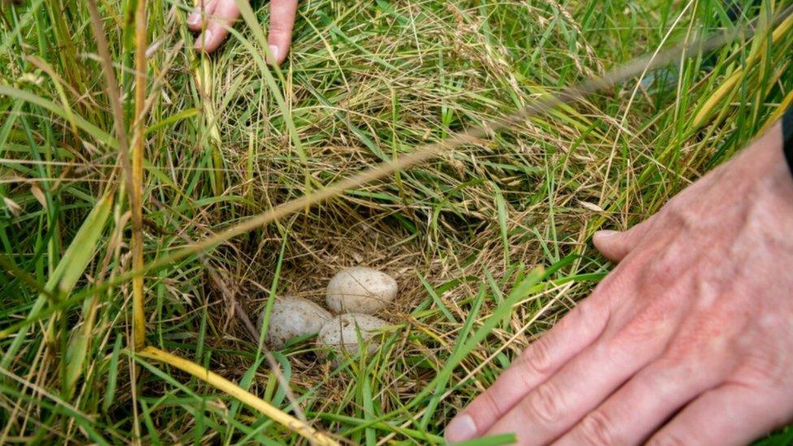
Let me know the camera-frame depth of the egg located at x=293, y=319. About 43.9 cm.
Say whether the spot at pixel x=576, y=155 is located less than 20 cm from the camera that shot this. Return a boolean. False
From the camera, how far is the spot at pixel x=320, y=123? About 48.5 cm.
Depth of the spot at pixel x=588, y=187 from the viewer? About 46.0 cm.
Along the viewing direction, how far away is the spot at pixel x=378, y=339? About 42.8 cm.
